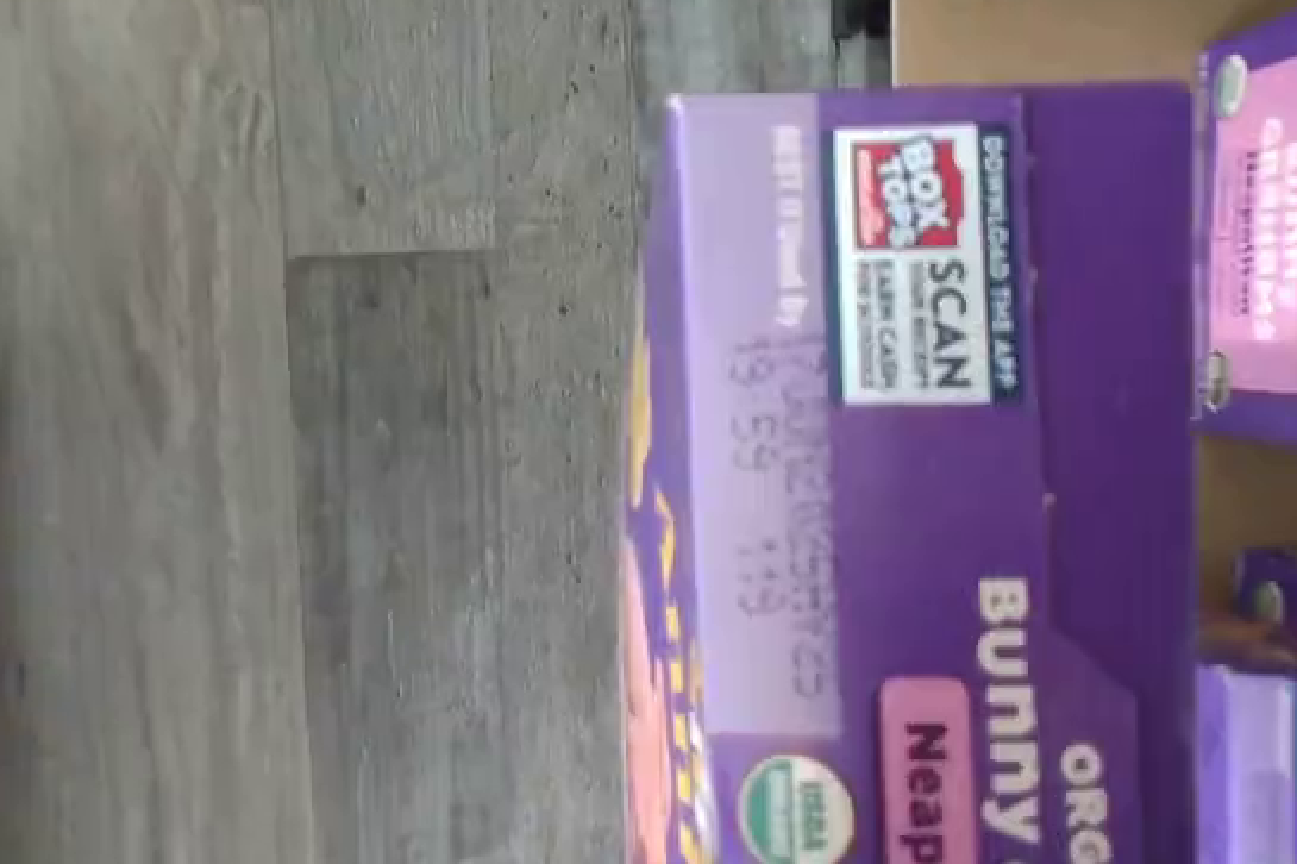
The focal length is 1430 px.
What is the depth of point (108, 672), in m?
0.57
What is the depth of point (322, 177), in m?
0.57
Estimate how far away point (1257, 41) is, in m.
0.47
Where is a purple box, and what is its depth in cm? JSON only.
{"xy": [1262, 79], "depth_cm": 47.1}
